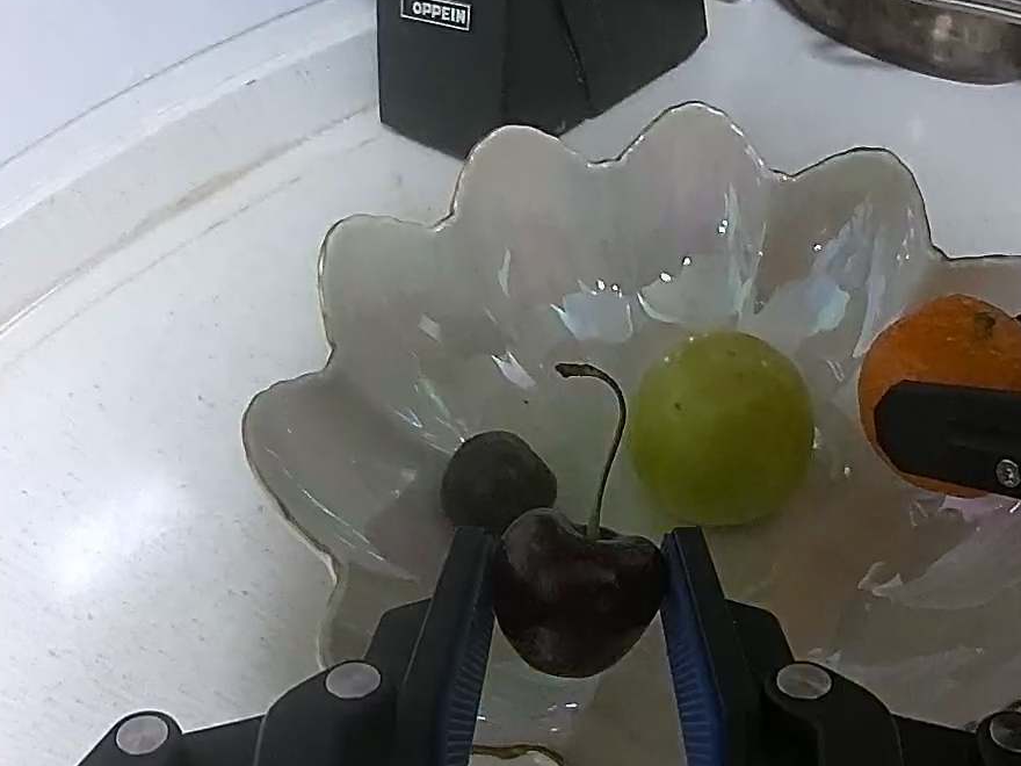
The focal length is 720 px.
> Is the green fruit at (x=723, y=430) too wide for the jaws at an opening of 7.4 centimetres?
no
> To get to the black knife block at (x=562, y=0), must the green fruit at (x=723, y=430) move right or left in the picture?
left
> Toward which side of the frame must the shell-shaped white bowl at (x=556, y=257) be moved to get to the green fruit at (x=723, y=430)? Say left or right.
right
> Does the black knife block at (x=562, y=0) have to move farther from or closer to the camera to get to the green fruit at (x=723, y=430)?
closer
> Which way in the image, up or down, should the robot move the black knife block at (x=562, y=0) to put it at the shell-shaped white bowl at (x=556, y=257)?
down
